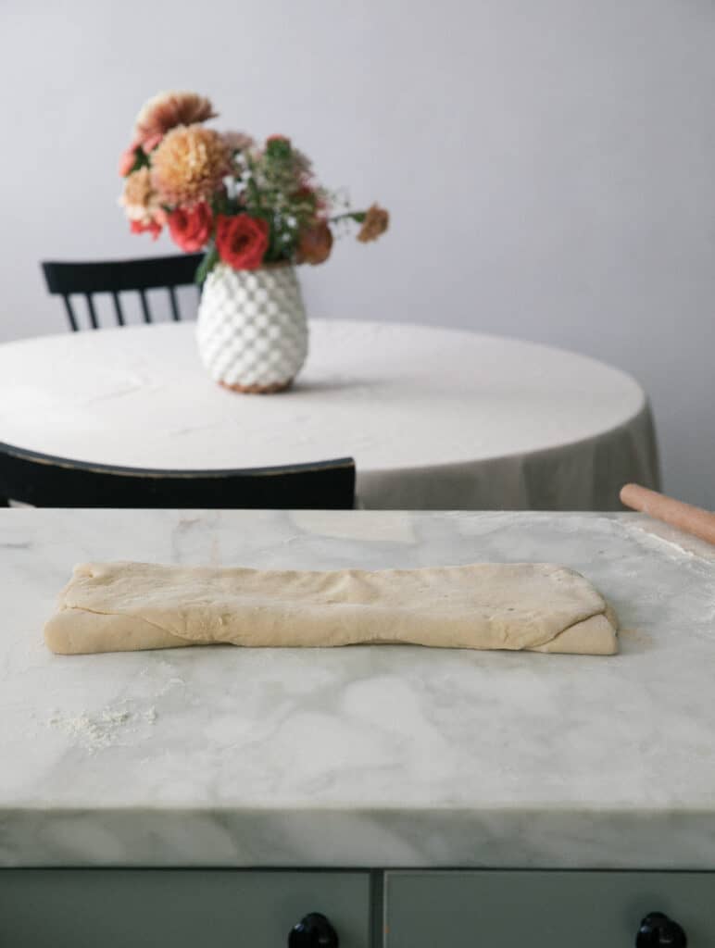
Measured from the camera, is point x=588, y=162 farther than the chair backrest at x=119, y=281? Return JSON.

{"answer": true}

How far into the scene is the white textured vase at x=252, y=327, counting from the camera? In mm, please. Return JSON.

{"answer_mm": 2611}

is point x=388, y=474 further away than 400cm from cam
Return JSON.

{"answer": false}

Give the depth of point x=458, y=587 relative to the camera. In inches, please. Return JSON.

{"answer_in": 65.1}

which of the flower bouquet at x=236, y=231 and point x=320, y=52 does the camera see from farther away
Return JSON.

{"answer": "point x=320, y=52"}

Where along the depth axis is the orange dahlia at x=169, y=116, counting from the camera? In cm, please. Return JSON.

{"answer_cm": 254.7}

